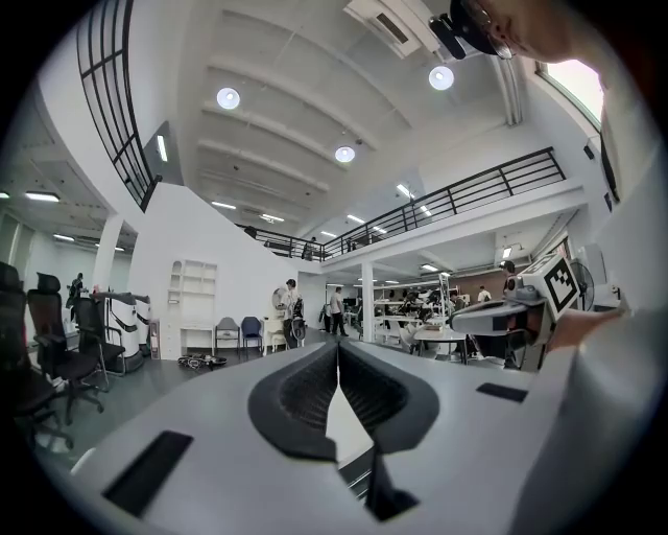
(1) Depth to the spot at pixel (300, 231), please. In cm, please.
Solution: The depth is 861.2 cm.
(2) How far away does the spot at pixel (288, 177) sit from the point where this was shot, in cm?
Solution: Looks like 575.7 cm.
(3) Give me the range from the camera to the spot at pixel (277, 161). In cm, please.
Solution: About 509.0 cm.
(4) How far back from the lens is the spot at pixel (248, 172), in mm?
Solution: Looks like 5267 mm.
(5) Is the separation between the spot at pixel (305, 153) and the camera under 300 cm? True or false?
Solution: false
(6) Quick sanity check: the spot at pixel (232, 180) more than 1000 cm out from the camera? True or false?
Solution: false
